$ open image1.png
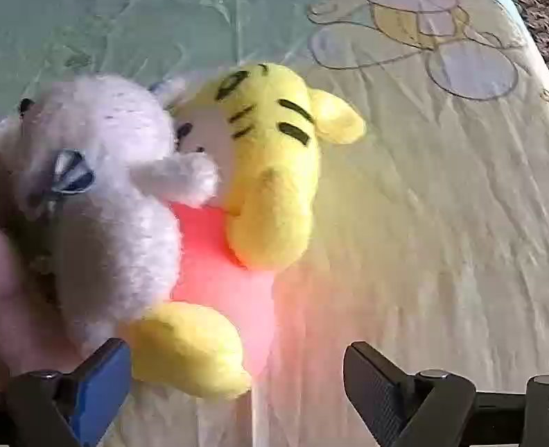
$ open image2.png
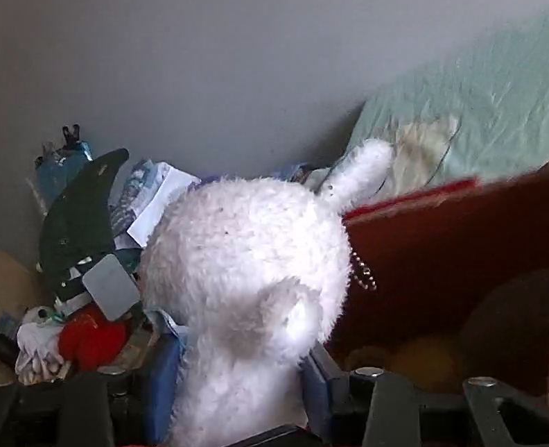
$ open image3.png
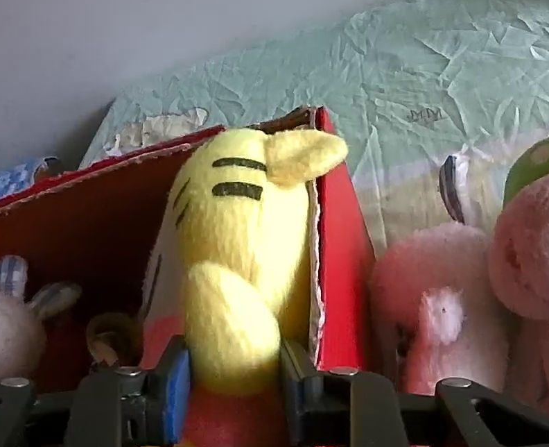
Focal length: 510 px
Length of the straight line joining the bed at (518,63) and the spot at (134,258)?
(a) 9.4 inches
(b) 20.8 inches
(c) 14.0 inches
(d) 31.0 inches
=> (c) 14.0 inches
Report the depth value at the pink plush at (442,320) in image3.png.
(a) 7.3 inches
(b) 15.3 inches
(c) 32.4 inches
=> (a) 7.3 inches
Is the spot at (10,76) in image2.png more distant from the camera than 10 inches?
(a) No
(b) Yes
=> (b) Yes
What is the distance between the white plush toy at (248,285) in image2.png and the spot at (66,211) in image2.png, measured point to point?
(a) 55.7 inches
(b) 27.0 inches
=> (b) 27.0 inches
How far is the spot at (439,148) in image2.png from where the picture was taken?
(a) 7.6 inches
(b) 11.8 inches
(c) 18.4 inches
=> (c) 18.4 inches
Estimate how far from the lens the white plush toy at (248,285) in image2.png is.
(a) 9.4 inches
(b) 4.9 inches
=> (b) 4.9 inches
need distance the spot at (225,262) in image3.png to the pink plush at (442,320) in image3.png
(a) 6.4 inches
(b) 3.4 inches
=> (b) 3.4 inches
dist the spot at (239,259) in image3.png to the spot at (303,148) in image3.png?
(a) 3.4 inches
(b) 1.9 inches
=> (b) 1.9 inches
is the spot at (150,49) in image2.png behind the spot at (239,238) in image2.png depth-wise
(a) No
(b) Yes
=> (b) Yes
